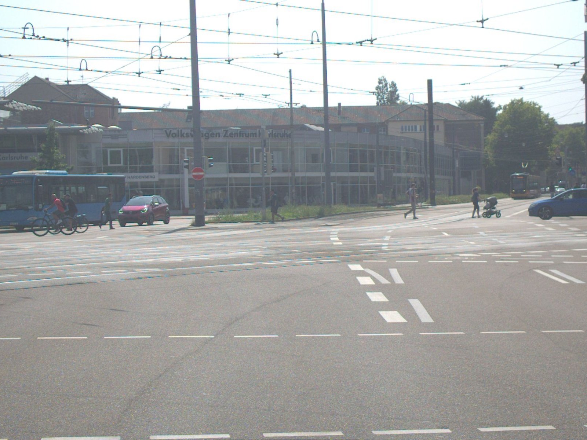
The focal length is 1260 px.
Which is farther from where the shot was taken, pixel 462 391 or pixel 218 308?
pixel 218 308

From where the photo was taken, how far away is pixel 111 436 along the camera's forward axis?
319 inches

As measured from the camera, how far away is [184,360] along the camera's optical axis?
11822mm

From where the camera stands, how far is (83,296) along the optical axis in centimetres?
1898

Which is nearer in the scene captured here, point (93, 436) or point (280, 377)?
point (93, 436)

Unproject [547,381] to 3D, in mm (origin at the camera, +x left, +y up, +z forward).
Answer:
(-2105, -1325, 10432)

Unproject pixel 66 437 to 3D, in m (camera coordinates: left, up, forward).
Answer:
(1.46, -1.39, 8.07)

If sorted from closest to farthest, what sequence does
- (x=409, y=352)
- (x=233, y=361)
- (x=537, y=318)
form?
1. (x=233, y=361)
2. (x=409, y=352)
3. (x=537, y=318)

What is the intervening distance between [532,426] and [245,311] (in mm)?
8766

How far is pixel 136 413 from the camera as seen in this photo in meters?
8.95

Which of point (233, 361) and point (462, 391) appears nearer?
point (462, 391)

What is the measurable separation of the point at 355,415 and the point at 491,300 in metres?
9.87

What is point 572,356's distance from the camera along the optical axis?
1225 cm

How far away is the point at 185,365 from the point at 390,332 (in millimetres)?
3649

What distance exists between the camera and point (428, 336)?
14104 mm

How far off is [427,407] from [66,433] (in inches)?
102

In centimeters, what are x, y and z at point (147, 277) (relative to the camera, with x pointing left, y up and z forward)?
(262, -103, 2259)

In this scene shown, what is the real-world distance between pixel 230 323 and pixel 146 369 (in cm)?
426

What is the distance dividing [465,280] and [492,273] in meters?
1.67

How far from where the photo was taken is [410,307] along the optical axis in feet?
57.3

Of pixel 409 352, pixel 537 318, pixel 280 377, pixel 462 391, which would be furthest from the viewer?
pixel 537 318

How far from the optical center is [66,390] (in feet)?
32.3

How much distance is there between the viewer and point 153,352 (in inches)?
490
